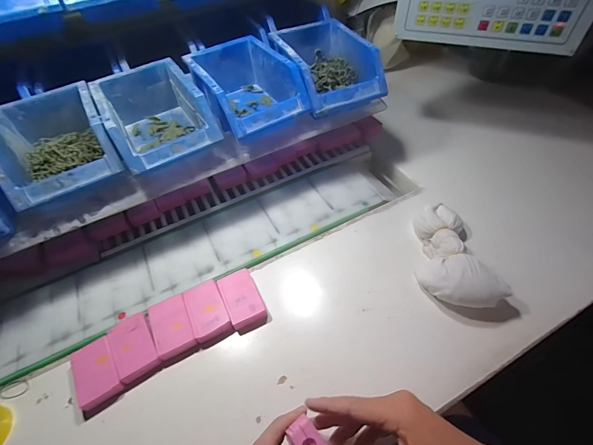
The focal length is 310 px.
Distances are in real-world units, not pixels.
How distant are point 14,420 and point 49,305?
136mm

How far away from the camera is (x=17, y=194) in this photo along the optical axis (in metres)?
0.351

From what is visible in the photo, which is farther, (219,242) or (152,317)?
(219,242)

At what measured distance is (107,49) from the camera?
1.729 ft

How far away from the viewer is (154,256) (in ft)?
1.526

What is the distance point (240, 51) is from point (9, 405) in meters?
0.560

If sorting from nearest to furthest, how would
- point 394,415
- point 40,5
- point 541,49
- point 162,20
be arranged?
point 394,415 → point 40,5 → point 541,49 → point 162,20

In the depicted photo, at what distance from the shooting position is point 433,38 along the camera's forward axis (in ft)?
1.563

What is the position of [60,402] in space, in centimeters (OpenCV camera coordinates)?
(-26.7, 20.3, 35.4)

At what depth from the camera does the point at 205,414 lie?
393 mm

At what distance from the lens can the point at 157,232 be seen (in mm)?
506

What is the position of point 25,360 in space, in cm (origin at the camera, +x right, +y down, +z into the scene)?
(-32.6, 16.6, 37.6)

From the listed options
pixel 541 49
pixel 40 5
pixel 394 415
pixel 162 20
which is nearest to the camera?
pixel 394 415

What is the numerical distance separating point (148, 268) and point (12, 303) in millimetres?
185

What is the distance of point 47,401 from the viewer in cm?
35.6

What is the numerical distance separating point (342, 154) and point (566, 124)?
0.435 meters

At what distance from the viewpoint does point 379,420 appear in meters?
0.255

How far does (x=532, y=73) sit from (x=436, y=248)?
1.646 ft

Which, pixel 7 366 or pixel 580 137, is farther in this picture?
pixel 580 137

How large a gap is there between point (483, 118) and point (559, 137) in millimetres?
139

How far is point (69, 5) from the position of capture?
0.390 meters

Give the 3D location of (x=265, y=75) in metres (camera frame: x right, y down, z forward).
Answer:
(-0.052, -0.243, 0.516)

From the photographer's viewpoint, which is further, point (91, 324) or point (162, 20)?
point (162, 20)
